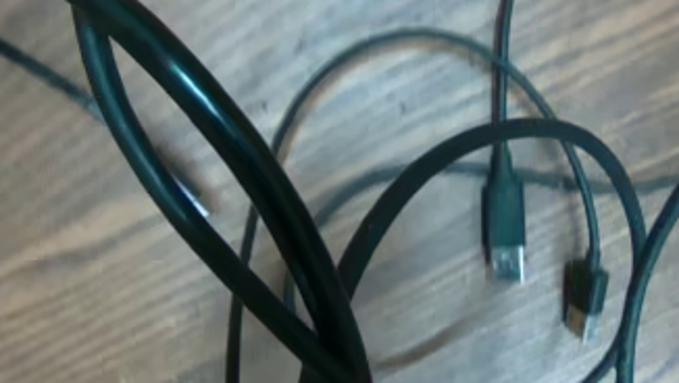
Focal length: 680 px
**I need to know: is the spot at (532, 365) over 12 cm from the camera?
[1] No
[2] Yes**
[2]

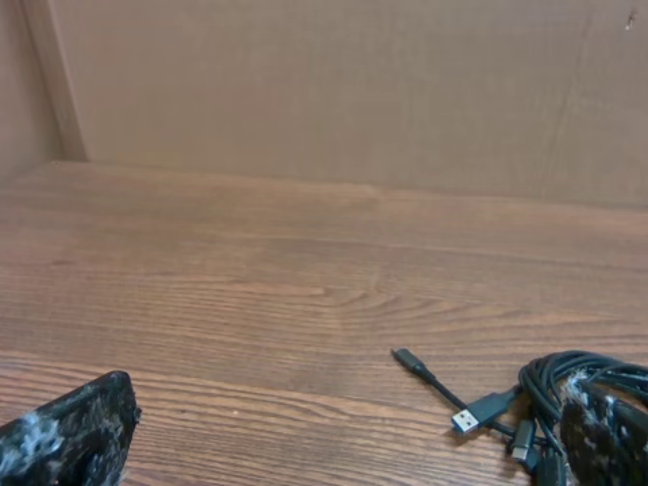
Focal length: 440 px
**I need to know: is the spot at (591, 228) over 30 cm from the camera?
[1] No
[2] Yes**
[2]

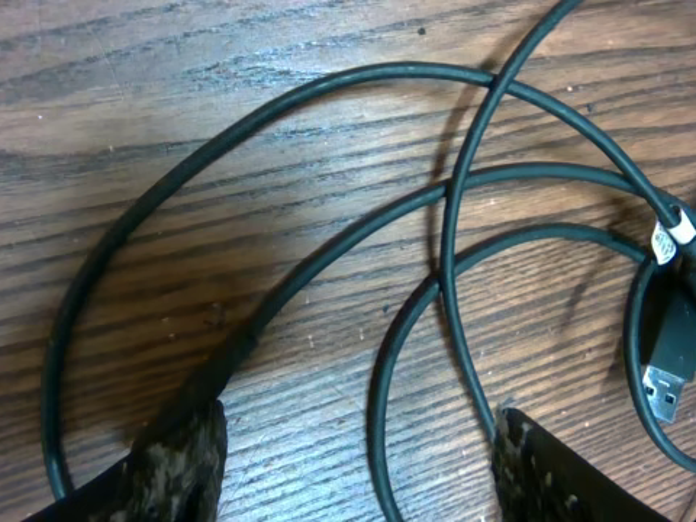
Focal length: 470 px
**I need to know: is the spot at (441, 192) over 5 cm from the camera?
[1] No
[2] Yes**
[2]

